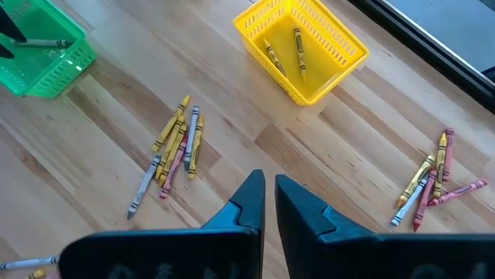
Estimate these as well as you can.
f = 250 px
Seen from the wrist camera, if a straight sideways move brings the gripper against the pink-red crayon located at [476, 185], which side of the pink-red crayon located at [476, 185], left or right, stays untouched? Answer in JSON. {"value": "right"}
Turn the image a quarter turn anticlockwise: which of the yellow crayon located at [407, 192] or the red crayon located at [449, 132] is then nearer the right-hand edge? Answer in JSON. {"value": "the yellow crayon"}
Which side edge, right or left, would the red crayon located at [449, 132] leave the frame through if it took the shortest horizontal path out? Answer in JSON. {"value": "right"}
Which side of the yellow crayon located at [407, 192] is its near side to the gripper, right or left, as the camera sees it? Answer in JSON. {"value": "left"}
Taking the gripper as zero, is the pink-red crayon located at [476, 185]'s sideways error toward the camera's right or left? Answer in JSON. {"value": "right"}
Of the left or right border of the picture, which does the yellow bin located at [336, 51] sit away from? Answer in JSON. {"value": "left"}
